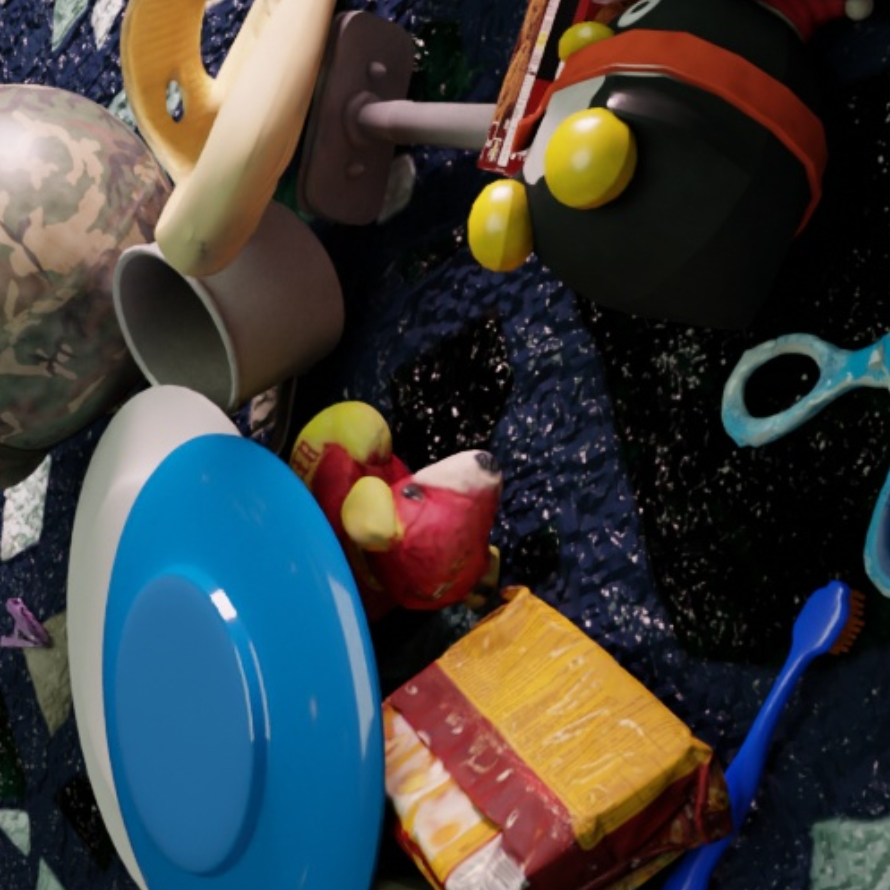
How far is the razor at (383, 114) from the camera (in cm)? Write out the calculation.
Edge pixels: (364, 11), (364, 224)
Physical size parallel to the image plane: about 8.9 cm
Size in pixels = 224 - 11 = 213 px
Focal length: about 1640 px
Distance from the camera = focal length * physical size / size in pixels = 1640 * 8.9 / 213 = 68.5 cm
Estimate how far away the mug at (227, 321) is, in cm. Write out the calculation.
Edge pixels: (128, 349), (339, 280)
Physical size parallel to the image plane: about 9.9 cm
Size in pixels = sqrt((339 - 128)^2 + (349 - 280)^2) = 222 px
Distance from the camera = focal length * physical size / size in pixels = 1640 * 9.9 / 222 = 73.1 cm
